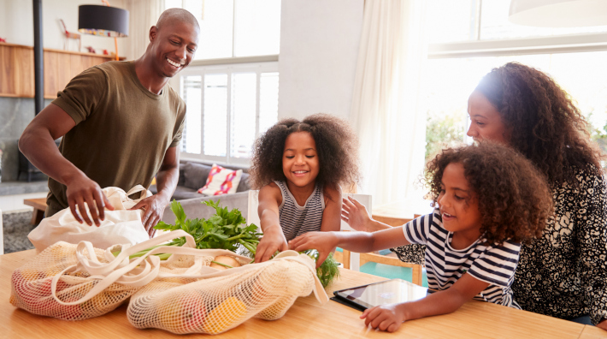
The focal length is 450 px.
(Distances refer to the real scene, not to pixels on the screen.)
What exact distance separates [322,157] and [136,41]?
819 centimetres

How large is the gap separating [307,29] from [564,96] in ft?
15.7

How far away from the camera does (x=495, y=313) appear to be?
3.22ft

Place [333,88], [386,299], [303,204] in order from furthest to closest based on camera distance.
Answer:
1. [333,88]
2. [303,204]
3. [386,299]

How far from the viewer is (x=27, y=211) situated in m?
7.23

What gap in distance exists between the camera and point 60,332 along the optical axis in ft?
2.68

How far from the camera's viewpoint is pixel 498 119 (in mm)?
1317

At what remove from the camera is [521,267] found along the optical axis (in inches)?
49.6

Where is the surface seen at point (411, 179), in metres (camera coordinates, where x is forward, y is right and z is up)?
(5.05, 1.20, -0.11)

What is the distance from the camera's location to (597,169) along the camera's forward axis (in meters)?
1.28

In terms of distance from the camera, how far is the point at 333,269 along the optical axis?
1.10m

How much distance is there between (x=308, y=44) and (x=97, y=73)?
4340 mm

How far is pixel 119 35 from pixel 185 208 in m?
3.55

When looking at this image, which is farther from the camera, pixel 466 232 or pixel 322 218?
pixel 322 218

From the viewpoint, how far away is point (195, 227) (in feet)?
3.67

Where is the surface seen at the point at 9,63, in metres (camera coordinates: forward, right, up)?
(7.43, -4.81, 1.73)

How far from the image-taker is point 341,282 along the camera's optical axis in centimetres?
116

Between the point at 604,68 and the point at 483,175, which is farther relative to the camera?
the point at 604,68

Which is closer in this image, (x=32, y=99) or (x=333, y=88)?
(x=333, y=88)

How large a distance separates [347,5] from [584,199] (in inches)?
185

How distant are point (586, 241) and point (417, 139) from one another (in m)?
3.86

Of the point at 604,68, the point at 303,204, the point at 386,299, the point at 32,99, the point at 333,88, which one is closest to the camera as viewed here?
the point at 386,299

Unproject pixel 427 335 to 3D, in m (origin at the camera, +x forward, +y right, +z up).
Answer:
(0.87, 0.24, -0.32)
